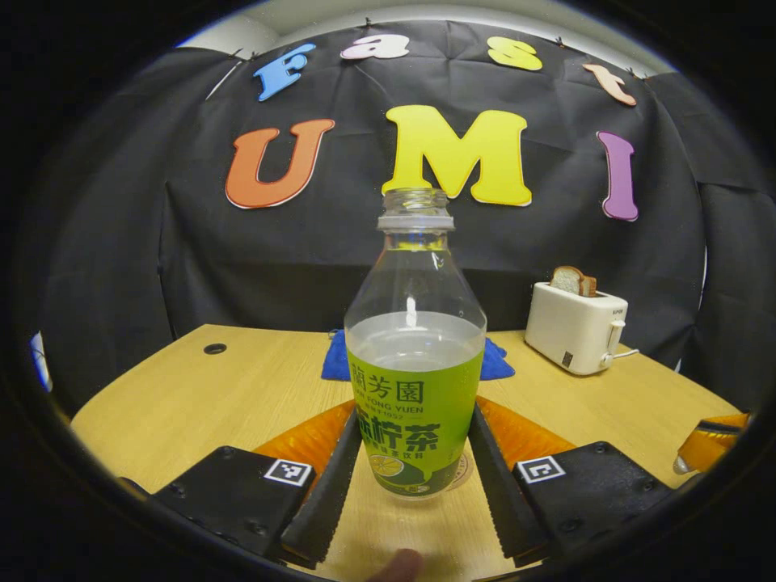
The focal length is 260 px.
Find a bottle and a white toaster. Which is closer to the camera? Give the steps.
Bottle: pixel (414, 318), depth ≈ 8.6 cm
White toaster: pixel (575, 324), depth ≈ 38.2 cm
Comparison: 8.6 < 38.2
Closer: bottle
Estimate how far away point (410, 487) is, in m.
0.102
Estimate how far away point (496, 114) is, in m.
0.446
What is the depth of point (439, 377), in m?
0.082
